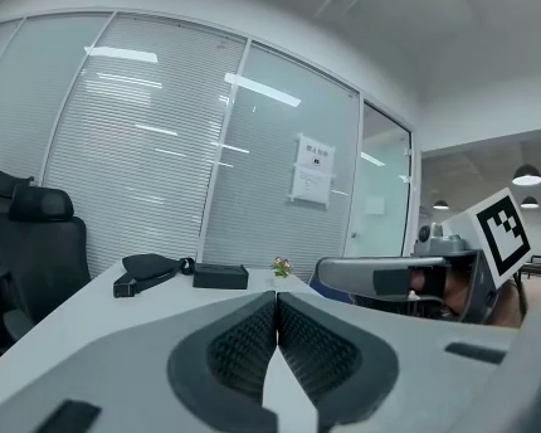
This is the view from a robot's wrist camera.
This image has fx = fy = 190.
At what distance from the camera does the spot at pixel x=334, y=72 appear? Looking through the camera, the spot at pixel x=334, y=72 is about 50.2in away.
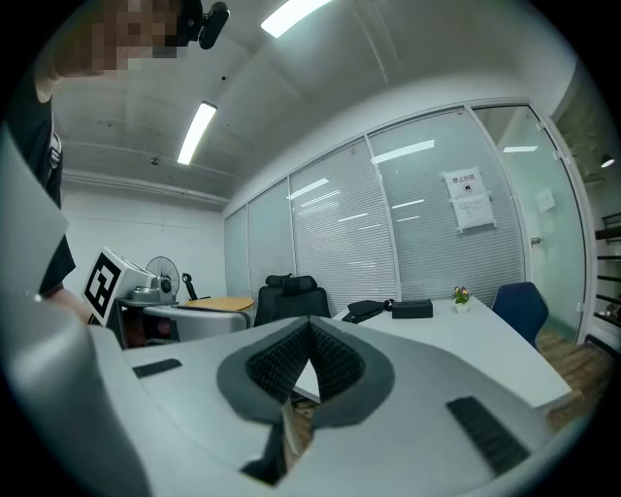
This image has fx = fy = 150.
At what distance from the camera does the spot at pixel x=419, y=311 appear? Looking through the camera, the spot at pixel x=419, y=311 is about 26.4in away.
